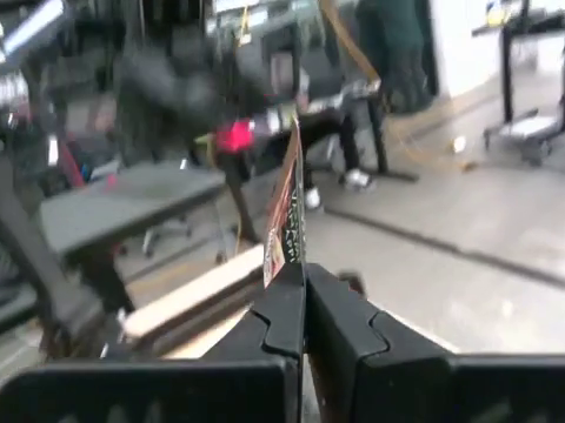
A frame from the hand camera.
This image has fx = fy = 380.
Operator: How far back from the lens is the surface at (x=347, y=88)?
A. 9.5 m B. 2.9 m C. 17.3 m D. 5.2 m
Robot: B. 2.9 m
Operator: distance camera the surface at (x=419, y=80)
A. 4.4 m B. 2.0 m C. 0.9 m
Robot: A. 4.4 m
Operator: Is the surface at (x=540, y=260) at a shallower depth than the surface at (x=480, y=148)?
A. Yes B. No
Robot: A. Yes
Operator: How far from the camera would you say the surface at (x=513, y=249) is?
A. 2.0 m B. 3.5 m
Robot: A. 2.0 m
